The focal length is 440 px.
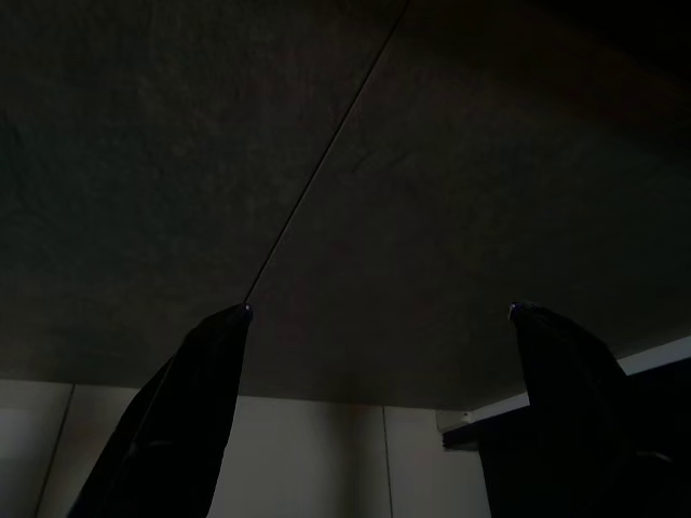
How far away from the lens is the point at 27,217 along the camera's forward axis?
303 mm

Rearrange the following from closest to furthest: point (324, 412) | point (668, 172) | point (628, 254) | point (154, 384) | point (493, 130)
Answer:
point (154, 384)
point (493, 130)
point (668, 172)
point (628, 254)
point (324, 412)

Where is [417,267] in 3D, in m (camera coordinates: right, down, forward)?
(0.064, 0.011, 0.381)

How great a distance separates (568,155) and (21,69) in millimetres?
301

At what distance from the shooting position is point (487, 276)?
0.40m

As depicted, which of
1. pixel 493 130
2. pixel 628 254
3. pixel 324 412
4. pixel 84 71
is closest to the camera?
pixel 84 71

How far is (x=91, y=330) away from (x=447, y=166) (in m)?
0.42

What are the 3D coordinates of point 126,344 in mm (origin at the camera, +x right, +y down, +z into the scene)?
(-259, 108, 516)

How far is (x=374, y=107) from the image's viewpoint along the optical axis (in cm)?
23.2

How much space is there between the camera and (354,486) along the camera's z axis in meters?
0.80

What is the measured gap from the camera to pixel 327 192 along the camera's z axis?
291mm

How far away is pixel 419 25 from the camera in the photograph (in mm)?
193

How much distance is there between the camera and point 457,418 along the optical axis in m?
0.88

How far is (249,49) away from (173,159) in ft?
0.30

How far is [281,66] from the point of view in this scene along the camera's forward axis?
0.21 m

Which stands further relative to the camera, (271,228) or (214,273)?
(214,273)

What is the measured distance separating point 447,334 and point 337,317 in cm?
14.1

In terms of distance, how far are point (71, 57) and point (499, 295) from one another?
387mm

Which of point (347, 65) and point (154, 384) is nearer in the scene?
point (154, 384)

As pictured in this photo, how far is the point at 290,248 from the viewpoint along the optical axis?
34.9cm

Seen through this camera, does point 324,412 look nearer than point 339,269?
No

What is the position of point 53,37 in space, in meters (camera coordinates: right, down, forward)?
(-0.130, -0.097, 0.194)

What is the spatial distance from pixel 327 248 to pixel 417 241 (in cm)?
7.2
